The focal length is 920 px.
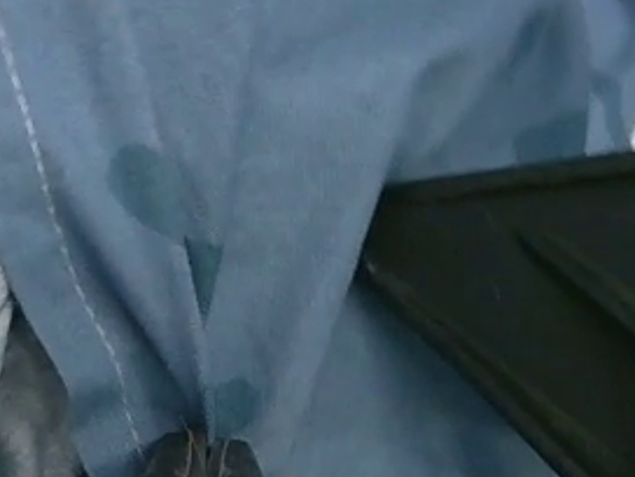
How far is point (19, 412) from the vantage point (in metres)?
0.141

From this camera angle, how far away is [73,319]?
5.44 inches

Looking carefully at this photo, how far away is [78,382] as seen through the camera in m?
0.136

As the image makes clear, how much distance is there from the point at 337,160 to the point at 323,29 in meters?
0.025

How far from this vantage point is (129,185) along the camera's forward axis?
0.470 feet

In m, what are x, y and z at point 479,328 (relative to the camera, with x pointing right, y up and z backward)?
(0.026, -0.015, -0.150)

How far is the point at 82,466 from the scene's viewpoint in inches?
5.63

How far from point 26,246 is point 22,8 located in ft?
0.121

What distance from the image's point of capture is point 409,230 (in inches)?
6.21

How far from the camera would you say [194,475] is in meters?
0.118

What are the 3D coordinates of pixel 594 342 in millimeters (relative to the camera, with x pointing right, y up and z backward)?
(42, -16, -141)

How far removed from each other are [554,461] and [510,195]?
0.042 metres

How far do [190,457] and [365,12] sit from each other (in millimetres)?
87

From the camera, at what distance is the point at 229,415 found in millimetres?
142

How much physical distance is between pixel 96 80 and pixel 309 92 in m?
0.036

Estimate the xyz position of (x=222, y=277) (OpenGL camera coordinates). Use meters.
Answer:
(-0.015, -0.006, -0.148)

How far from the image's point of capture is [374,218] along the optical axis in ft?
0.528

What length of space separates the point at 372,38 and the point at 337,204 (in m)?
0.033
